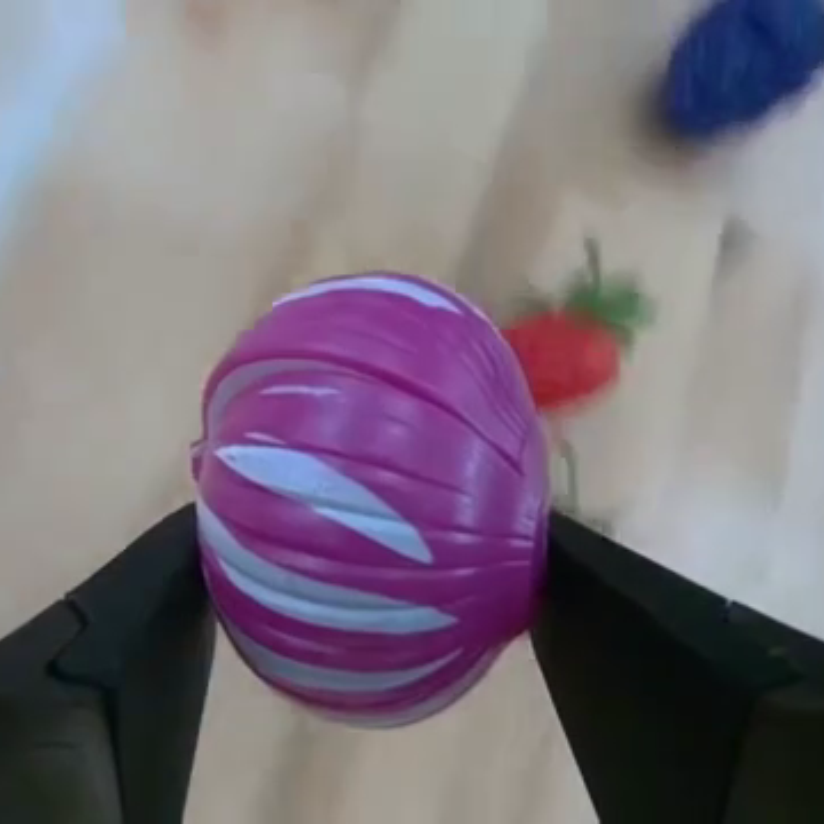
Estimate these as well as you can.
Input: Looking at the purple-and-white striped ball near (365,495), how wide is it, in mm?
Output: 41 mm
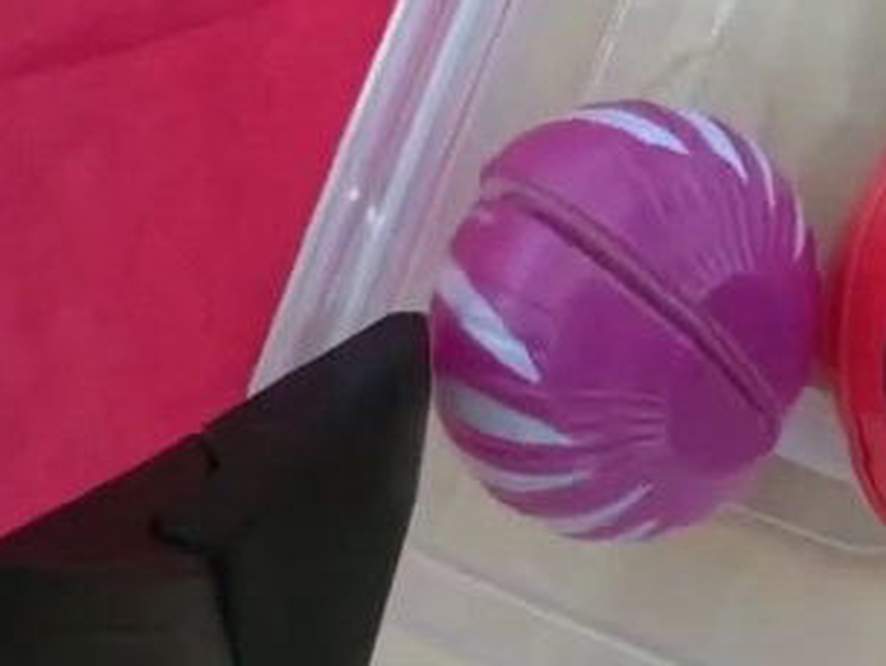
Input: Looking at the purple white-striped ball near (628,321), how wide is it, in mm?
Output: 45 mm
